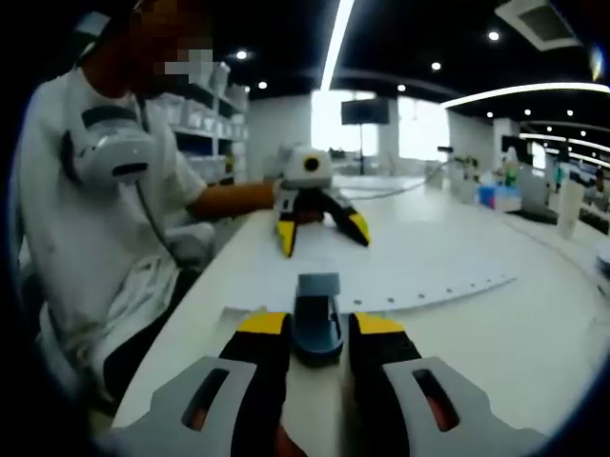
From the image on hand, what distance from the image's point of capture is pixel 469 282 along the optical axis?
14.9cm

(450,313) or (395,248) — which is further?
(395,248)

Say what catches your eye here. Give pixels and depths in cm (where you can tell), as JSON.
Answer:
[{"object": "person", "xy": [105, 209]}, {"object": "blue-grey punch", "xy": [317, 309], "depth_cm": 11.4}, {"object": "white table", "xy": [515, 333]}, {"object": "paper", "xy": [400, 267], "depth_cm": 19.3}]

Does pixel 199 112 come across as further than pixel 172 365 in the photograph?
Yes

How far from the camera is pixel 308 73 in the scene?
10.672 feet

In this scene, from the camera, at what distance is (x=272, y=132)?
169.81 inches

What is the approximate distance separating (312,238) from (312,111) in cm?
464.1

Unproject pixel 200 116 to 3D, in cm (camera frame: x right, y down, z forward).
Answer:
(-118.9, -107.9, 162.6)

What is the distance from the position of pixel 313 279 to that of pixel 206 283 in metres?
0.111

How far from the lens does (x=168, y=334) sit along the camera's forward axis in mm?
101

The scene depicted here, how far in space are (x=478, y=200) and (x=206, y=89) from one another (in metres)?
2.536

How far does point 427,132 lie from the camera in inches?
161.20

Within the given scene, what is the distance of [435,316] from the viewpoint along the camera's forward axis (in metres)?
0.120

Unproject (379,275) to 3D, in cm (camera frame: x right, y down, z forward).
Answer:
(6.0, 5.2, 18.2)

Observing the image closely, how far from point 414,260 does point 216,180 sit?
7.900ft

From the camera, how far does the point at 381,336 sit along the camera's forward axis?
7.8 centimetres

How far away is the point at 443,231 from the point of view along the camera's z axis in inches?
11.01

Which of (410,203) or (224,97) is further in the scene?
(224,97)
